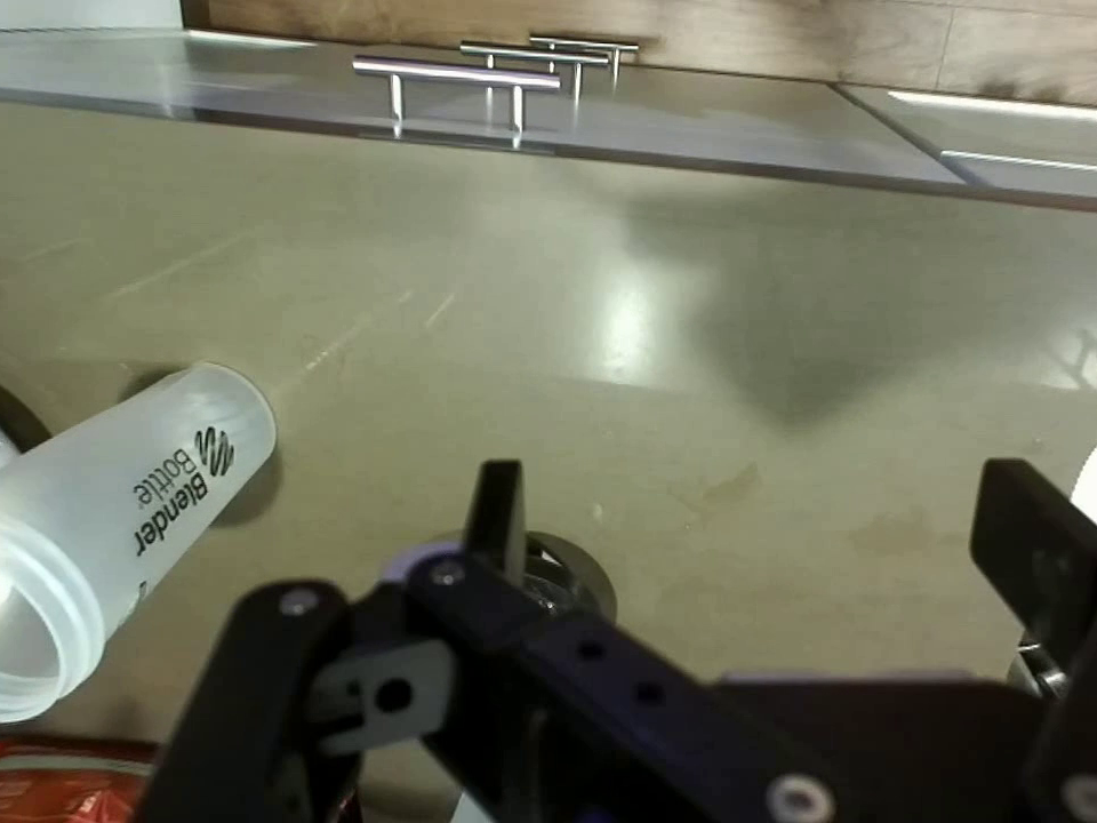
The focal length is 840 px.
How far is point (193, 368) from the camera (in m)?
0.468
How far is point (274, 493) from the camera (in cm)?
50.3
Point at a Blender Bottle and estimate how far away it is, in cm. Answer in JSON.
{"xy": [130, 490], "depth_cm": 36.4}
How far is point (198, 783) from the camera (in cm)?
8.1
